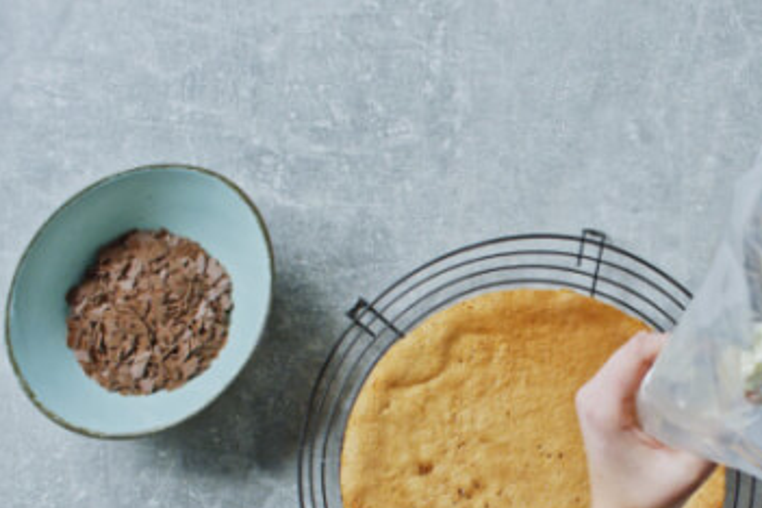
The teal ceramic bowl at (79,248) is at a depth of 1157 millimetres.
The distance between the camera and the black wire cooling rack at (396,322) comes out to 1191 millimetres.
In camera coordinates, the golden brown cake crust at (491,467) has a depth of 1129 millimetres.
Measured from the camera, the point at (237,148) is 1203 millimetres away.
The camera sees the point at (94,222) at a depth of 1153 millimetres.
